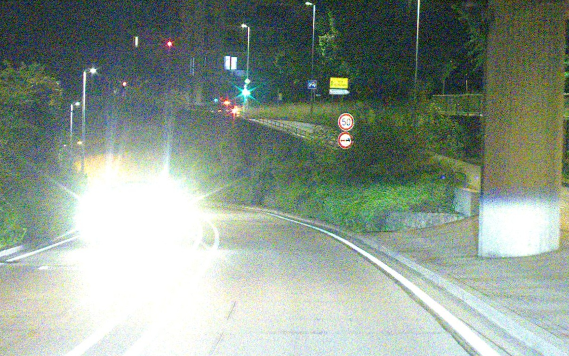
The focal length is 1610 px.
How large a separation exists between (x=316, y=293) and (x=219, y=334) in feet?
19.2

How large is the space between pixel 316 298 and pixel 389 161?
2648cm

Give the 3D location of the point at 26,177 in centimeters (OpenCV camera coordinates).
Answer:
(-547, -2, 3446)

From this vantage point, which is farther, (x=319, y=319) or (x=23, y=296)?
(x=23, y=296)

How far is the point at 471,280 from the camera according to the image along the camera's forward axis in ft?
72.4

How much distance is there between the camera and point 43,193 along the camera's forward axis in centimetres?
3827

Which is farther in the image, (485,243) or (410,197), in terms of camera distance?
(410,197)

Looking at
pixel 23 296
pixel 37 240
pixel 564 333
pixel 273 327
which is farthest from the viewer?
pixel 37 240

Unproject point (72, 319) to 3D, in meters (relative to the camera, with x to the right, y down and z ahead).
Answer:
(-2.28, 1.51, 17.42)

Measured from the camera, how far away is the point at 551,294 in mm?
18960

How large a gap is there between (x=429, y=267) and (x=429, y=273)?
0.45 m

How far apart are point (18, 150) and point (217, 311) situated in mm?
17099

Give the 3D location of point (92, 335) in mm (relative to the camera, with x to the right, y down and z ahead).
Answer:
(-1871, 1519, 15776)

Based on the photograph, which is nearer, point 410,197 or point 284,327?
point 284,327

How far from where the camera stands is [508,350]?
47.2 ft

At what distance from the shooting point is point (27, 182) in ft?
113

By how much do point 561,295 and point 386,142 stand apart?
28335 mm

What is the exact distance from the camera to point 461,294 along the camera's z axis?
21.0m

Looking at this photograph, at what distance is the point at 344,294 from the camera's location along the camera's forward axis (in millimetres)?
21062

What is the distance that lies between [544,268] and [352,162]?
115ft

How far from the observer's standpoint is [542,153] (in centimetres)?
2622

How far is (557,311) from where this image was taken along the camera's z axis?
55.4 feet

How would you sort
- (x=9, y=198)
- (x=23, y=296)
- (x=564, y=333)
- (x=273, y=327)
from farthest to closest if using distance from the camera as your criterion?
(x=9, y=198), (x=23, y=296), (x=273, y=327), (x=564, y=333)
